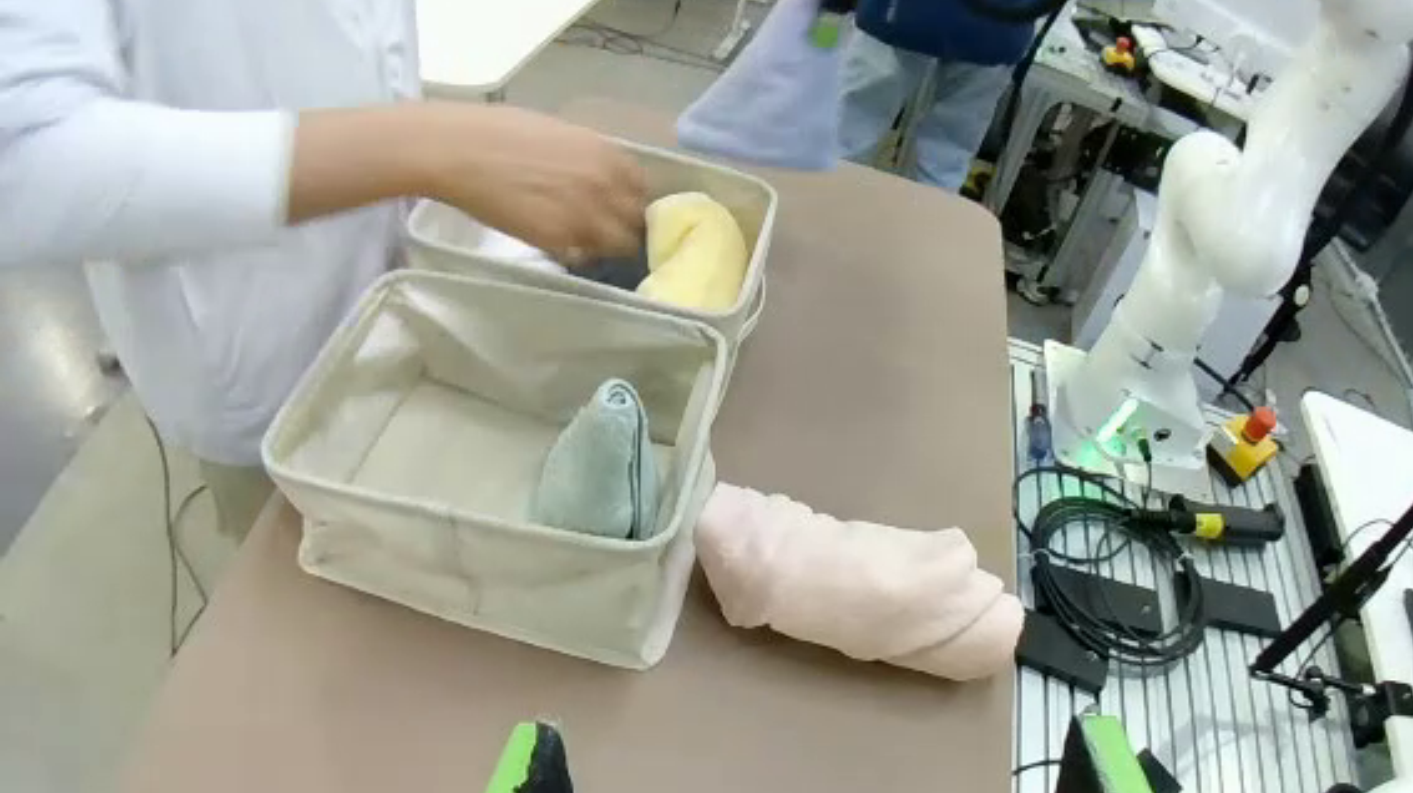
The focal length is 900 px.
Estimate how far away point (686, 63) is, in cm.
334.1
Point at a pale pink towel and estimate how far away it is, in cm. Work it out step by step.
Location: (900, 597)
Endpoints: (699, 549), (1023, 619)
Span in the image = sqrt((1023 - 699)**2 + (619 - 549)**2) = 331 px
Real span ~ 23.4 cm
Depth = focal length * real span / span in the image = 900 * 23.4 / 331 = 63.6 cm
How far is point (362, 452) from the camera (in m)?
0.654
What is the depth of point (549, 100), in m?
2.910
